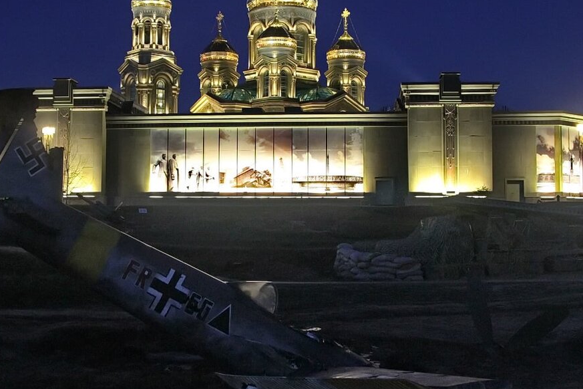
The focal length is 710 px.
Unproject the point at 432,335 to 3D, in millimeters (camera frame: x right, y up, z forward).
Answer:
(2819, -2827, 14585)

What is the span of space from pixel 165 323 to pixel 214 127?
46927 mm

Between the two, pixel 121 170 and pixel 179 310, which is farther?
pixel 121 170

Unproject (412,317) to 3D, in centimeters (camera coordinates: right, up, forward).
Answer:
(279, -285, 1682)

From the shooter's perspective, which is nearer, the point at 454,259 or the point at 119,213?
the point at 454,259

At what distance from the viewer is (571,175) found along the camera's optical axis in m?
56.8

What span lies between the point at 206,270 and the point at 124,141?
33.0 metres

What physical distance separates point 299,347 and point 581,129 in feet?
129

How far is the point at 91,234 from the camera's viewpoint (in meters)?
10.5

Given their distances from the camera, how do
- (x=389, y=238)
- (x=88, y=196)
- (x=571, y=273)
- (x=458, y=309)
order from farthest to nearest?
(x=88, y=196), (x=389, y=238), (x=571, y=273), (x=458, y=309)

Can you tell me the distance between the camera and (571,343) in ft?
44.3

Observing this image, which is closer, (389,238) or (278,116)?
(389,238)

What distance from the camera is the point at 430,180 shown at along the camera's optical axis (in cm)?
5470

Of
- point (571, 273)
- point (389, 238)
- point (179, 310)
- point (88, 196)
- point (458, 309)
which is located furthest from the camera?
point (88, 196)

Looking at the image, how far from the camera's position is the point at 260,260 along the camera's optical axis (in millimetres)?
27514

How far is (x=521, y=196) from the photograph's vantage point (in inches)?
2190

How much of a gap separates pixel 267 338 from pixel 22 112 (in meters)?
4.90

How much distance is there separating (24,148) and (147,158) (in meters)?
46.6

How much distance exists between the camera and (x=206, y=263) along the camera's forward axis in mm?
27260

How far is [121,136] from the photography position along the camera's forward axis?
56706 millimetres

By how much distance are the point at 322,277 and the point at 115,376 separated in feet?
49.8

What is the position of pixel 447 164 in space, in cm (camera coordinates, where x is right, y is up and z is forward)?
(1180, 227, 5477)

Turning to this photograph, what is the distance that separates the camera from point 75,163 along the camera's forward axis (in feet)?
180
